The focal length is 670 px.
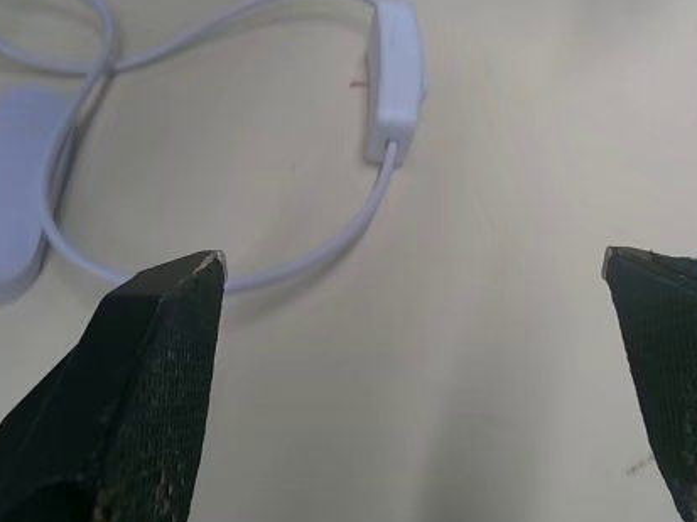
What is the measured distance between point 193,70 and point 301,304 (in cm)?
10.5

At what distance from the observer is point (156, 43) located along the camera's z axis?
0.812 feet

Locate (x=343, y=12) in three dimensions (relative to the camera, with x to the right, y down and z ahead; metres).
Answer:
(-0.002, -0.099, 0.259)

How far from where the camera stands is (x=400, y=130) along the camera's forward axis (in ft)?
0.656

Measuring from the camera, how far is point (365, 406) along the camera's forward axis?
176mm

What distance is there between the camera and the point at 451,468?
0.554 feet

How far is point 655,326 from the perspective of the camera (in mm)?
88

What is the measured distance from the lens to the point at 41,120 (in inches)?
8.14

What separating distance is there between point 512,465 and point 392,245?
7.1cm

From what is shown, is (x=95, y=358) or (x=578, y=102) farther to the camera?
(x=578, y=102)

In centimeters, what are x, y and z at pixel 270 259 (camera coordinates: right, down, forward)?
(-2.3, -0.1, 20.0)

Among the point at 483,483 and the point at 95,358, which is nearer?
the point at 95,358

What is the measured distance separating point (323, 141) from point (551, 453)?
12.0cm

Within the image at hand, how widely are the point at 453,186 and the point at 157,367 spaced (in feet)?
0.510

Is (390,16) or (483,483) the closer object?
(483,483)

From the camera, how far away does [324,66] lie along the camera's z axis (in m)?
0.243

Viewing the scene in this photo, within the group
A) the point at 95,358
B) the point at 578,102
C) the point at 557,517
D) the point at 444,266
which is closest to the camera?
the point at 95,358

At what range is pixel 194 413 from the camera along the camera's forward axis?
0.089 meters

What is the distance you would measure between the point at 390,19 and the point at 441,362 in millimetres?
117

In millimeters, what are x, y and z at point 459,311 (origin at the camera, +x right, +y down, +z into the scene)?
(32, 14, 191)

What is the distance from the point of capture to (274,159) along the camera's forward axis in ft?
0.723

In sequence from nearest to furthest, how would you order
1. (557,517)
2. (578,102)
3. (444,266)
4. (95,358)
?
(95,358), (557,517), (444,266), (578,102)

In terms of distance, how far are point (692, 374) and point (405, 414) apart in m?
0.104
